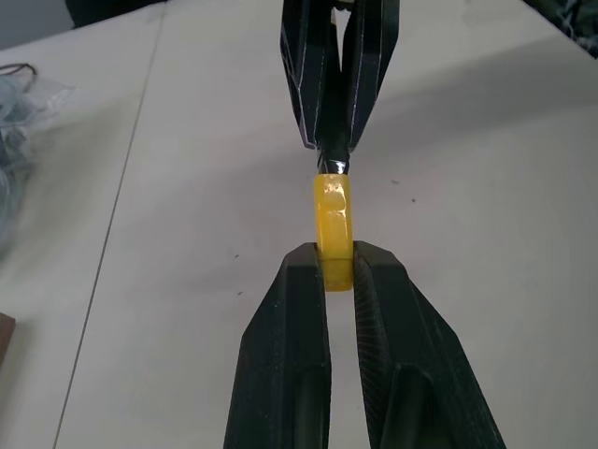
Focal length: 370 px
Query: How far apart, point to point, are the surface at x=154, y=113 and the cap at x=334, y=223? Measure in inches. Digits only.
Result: 12.6
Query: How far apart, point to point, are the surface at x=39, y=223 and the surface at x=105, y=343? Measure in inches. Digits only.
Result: 5.6
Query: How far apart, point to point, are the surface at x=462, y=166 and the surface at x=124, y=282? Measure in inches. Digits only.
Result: 9.2
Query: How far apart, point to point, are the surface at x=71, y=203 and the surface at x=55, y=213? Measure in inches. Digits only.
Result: 0.6
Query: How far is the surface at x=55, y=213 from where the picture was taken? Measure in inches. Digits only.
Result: 11.8
